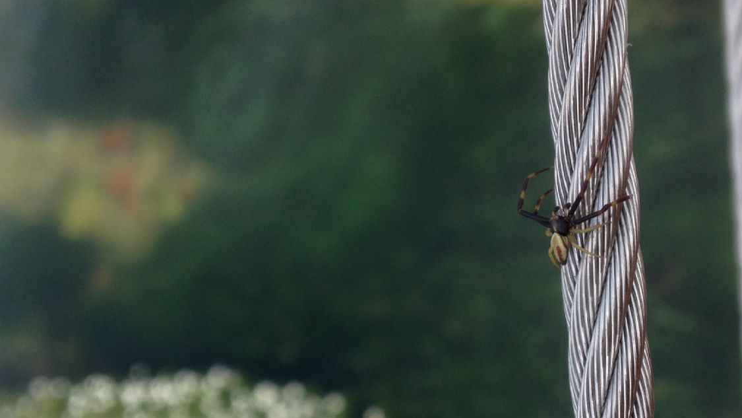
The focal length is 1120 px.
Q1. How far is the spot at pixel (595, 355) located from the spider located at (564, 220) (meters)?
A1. 0.017 m

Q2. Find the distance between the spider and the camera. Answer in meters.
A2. 0.129 m

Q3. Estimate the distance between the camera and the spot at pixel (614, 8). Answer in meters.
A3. 0.123 m

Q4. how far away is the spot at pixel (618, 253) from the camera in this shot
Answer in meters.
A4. 0.121 m

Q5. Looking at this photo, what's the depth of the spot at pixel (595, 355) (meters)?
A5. 0.121 m

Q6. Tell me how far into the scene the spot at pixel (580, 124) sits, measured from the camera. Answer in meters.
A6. 0.122 m

